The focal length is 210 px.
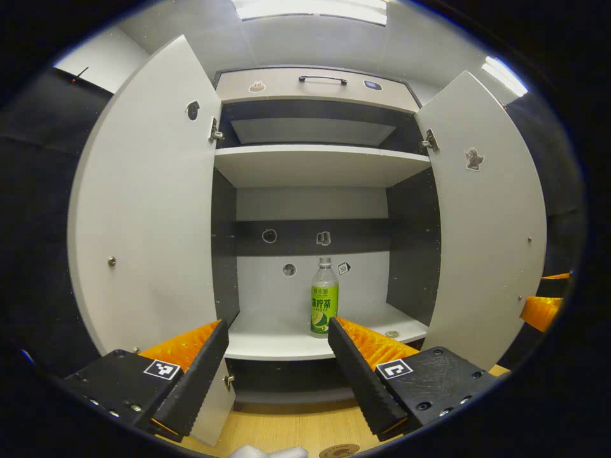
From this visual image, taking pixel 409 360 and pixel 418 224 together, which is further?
pixel 418 224

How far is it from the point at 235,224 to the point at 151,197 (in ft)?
1.321

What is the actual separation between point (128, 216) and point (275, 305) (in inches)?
20.57

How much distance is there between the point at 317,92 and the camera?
0.352 m

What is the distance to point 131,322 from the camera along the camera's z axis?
0.101 meters

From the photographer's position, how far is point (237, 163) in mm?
383

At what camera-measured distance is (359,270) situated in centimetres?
61.5

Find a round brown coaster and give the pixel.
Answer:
[340,451]

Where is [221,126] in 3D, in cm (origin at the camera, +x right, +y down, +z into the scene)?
(-16.9, -24.8, 35.4)

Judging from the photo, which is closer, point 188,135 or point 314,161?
point 188,135

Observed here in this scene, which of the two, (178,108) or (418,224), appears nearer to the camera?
(178,108)

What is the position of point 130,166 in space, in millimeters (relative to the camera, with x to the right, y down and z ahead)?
(-143, -61, 115)

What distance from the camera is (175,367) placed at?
0.060 metres

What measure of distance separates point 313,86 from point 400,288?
0.645m

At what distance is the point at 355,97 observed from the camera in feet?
1.188

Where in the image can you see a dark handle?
(323, 78)

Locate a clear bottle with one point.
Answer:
[324,298]

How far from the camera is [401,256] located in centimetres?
55.4

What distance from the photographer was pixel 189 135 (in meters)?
0.219

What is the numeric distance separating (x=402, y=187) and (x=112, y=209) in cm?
62.7
